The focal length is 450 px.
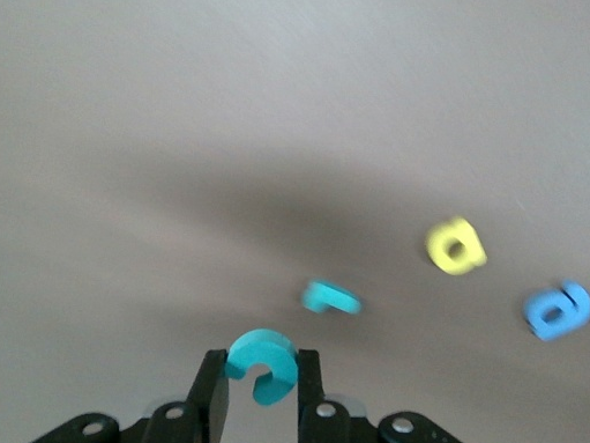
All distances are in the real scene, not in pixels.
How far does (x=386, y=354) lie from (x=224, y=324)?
94 millimetres

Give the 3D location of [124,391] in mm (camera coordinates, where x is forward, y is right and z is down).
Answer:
(267, -102, 101)

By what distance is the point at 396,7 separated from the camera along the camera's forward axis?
209 mm

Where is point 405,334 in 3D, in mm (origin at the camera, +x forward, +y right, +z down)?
(254, 62, 64)

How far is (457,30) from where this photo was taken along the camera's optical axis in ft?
0.69

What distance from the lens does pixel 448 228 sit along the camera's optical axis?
232 mm

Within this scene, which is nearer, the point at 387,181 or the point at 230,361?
the point at 230,361

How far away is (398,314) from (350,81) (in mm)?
128

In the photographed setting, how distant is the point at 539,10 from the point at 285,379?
0.662 ft

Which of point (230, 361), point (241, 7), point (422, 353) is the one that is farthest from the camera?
point (422, 353)

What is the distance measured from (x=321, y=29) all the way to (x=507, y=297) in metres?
0.17

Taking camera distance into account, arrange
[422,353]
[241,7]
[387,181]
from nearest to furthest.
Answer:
1. [241,7]
2. [387,181]
3. [422,353]

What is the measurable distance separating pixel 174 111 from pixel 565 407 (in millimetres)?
277

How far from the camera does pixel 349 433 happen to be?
0.11 metres

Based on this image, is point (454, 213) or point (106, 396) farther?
point (106, 396)

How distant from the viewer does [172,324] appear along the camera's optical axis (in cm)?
25.5

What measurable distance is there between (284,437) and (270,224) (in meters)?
0.13

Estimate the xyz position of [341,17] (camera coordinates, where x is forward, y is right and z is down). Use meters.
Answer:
(0.210, 0.022, -0.097)

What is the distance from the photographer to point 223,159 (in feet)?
0.75

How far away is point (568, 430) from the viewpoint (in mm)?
270

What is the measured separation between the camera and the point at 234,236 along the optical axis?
0.24 m

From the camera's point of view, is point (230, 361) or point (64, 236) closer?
point (230, 361)

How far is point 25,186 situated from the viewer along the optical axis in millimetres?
234
